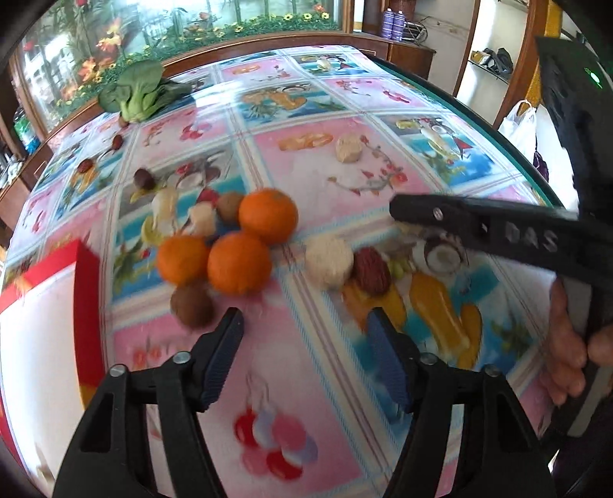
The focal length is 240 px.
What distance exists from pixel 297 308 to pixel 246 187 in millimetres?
102

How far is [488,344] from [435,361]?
0.081 meters

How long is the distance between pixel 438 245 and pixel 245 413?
15.9 cm

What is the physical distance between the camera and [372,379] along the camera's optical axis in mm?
105

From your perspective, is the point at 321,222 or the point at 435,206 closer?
the point at 435,206

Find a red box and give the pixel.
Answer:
(86, 307)

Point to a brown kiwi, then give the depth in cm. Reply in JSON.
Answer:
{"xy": [192, 303], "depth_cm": 10.8}

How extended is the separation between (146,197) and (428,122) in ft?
1.091

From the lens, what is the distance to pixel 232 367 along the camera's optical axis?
0.109 meters

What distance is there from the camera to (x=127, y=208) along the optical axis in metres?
0.167

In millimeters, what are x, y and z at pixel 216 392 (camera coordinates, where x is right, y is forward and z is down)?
(-32, 71, 51)

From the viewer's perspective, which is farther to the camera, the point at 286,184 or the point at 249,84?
the point at 249,84

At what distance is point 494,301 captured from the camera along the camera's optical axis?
0.400ft

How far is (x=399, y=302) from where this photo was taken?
0.127m

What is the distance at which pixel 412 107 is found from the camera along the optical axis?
0.864 feet

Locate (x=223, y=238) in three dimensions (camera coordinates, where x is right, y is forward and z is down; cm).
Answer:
(-4.2, 11.6, -0.8)

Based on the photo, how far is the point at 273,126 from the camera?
21.9cm

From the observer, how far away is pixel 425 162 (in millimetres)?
194

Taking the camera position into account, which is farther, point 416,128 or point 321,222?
point 416,128
